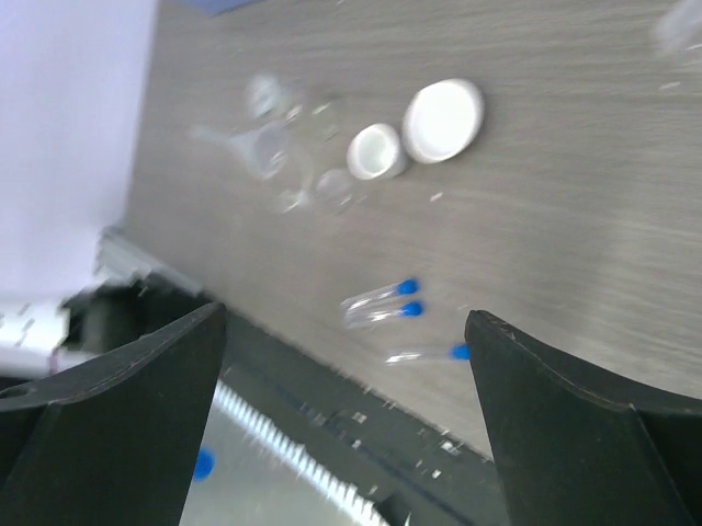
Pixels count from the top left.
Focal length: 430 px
Input: Measure the sideways offset of the blue cap @ (408, 287) from the jaws. (Unit: cm)
Output: 5.1 cm right
Input: Is it a move to the right to line the TCP up with the smaller dish @ (442, 121)? (Y/N)
Output: Y
Input: Along the approach vector, what's the offset from the TCP to the smaller dish @ (442, 121)? (Unit: cm)
Output: 23.7 cm
